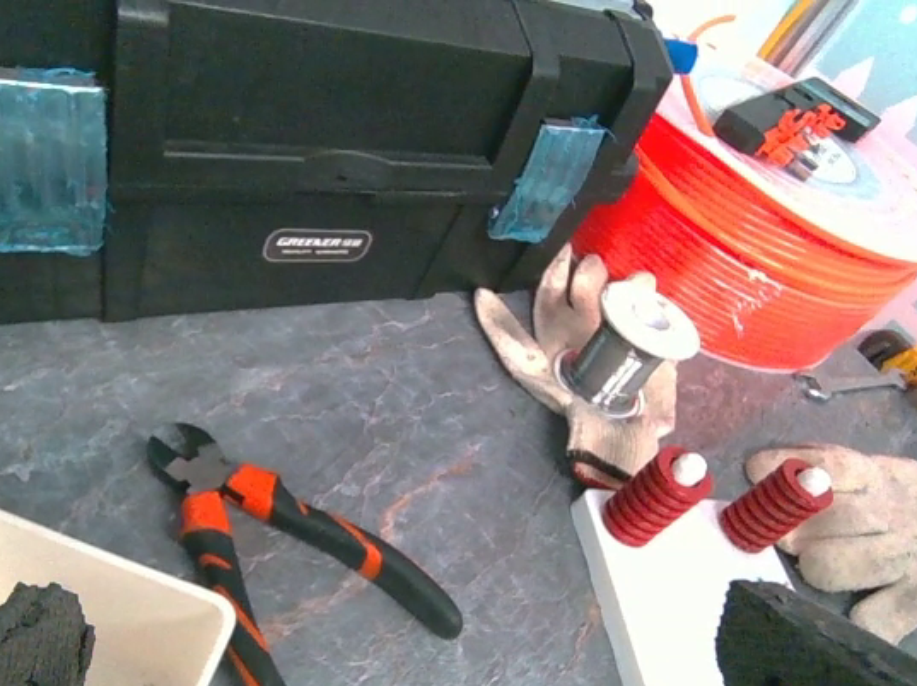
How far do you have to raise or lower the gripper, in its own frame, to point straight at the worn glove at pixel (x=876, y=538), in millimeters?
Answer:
In the gripper frame, the vertical correction needed to align with the worn glove at pixel (x=876, y=538) is 167 millimeters down.
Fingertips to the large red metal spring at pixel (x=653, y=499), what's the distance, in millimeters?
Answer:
The fingertips are 256 millimeters from the large red metal spring at pixel (x=653, y=499).
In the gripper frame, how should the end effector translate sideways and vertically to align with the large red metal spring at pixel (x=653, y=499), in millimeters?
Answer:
Aligning the claw with the large red metal spring at pixel (x=653, y=499) in the gripper's own frame takes 116 millimeters right and 103 millimeters down.
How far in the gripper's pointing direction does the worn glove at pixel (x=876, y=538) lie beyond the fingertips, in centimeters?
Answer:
26.0 centimeters forward.
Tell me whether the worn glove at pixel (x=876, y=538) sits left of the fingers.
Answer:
no
